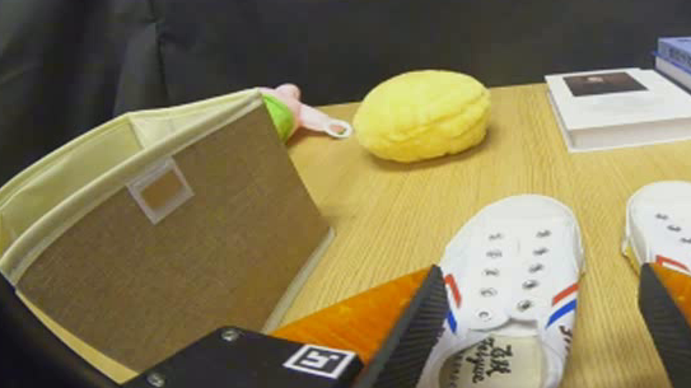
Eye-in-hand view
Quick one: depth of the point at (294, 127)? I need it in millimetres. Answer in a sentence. It's 633 mm away.
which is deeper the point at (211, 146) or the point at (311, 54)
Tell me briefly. Looks like the point at (311, 54).
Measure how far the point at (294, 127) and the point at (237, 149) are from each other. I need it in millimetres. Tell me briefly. Roughly 373 mm.
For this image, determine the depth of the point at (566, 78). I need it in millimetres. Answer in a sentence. I'd estimate 528 mm.
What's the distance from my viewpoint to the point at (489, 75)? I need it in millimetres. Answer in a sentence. The point at (489, 75) sits about 773 mm away.
